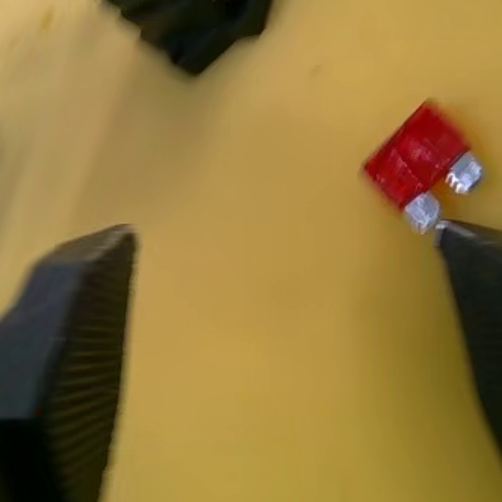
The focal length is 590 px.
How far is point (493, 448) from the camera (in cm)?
7.7
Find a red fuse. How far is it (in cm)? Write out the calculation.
Location: (428, 151)
Edges: (390, 200), (461, 134)
Span in pixels = √((461 − 390)² + (200 − 134)²) = 97 px
Real span ≈ 1.7 cm
Depth = focal length × real span / span in pixels = 590 × 1.7 / 97 = 10.3 cm
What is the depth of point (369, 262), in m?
0.109
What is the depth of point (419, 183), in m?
0.105
